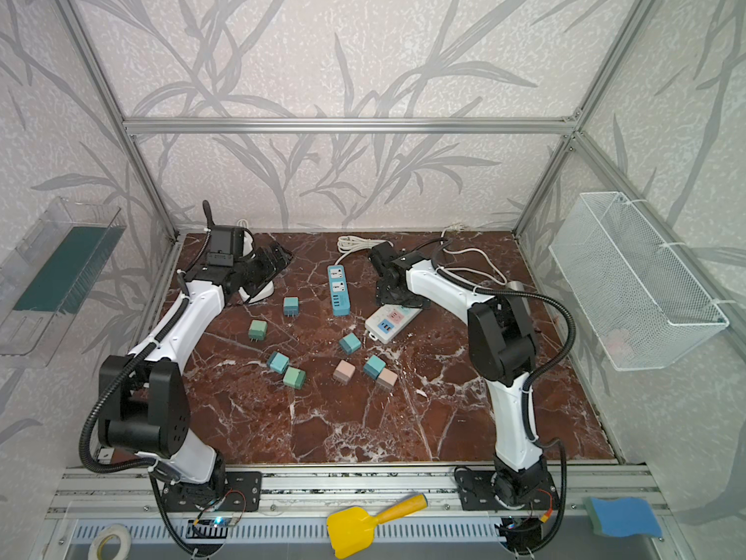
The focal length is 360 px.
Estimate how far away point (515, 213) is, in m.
1.238
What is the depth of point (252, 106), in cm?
95.2
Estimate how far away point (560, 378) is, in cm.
92.1
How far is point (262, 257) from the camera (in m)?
0.790
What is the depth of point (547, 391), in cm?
90.3
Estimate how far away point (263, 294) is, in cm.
106.9
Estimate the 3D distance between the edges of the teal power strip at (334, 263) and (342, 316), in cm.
16.7
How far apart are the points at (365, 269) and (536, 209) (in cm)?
58.6
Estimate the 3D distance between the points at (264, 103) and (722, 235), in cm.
98.2
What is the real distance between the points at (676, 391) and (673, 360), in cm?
8.4
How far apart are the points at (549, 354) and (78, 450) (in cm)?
103.2
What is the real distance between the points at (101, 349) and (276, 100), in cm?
77.4
